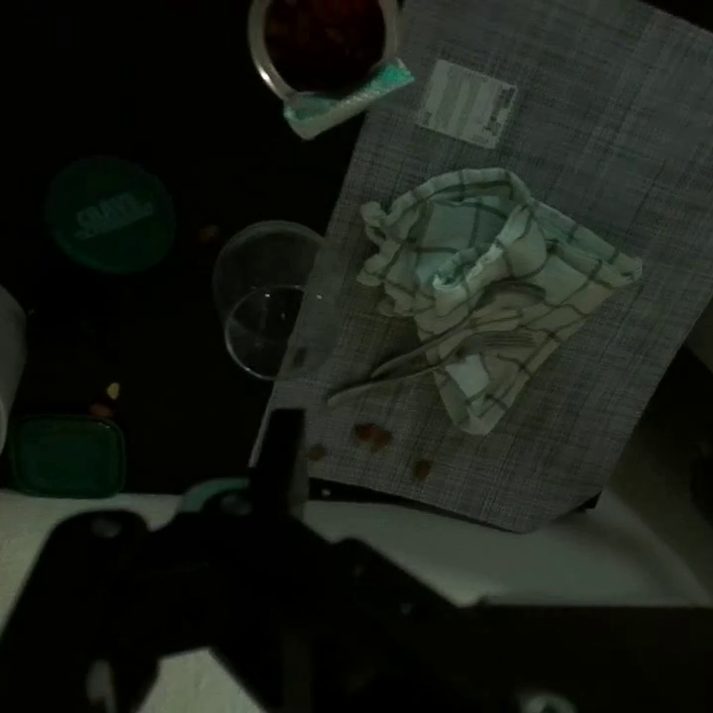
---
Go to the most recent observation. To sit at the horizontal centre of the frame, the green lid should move right.
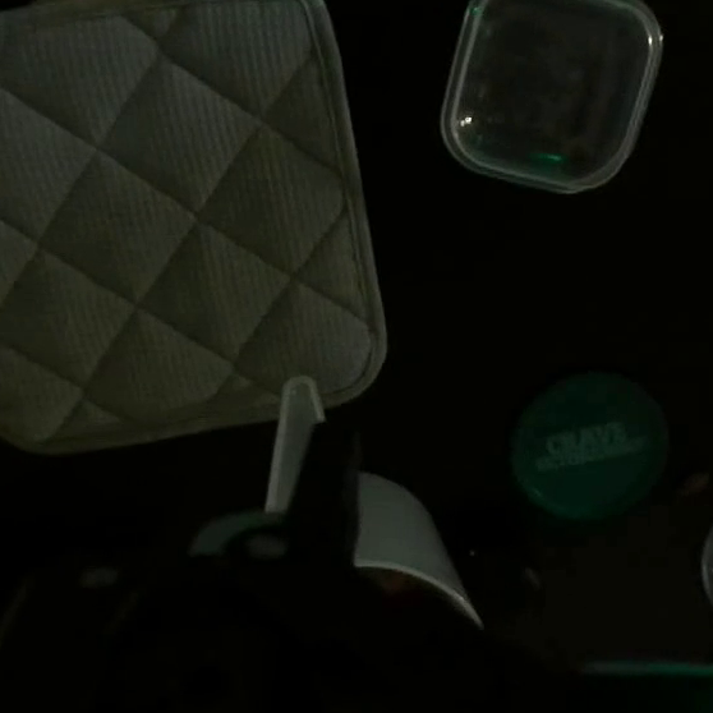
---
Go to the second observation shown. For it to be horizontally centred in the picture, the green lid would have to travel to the left.
